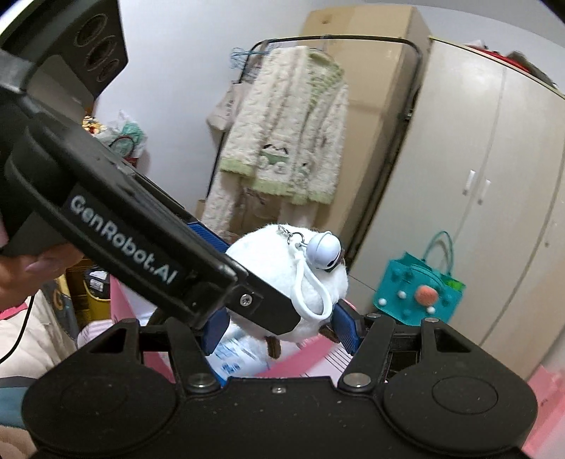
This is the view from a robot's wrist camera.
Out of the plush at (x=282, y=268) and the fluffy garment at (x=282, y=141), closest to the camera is the plush.
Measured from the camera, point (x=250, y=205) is 154.9 centimetres away.
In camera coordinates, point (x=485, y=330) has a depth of 79.2 centimetres.
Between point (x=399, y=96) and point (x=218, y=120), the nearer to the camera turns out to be point (x=399, y=96).
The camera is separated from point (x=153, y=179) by 132.8 centimetres.
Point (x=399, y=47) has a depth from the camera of 91.4 centimetres.
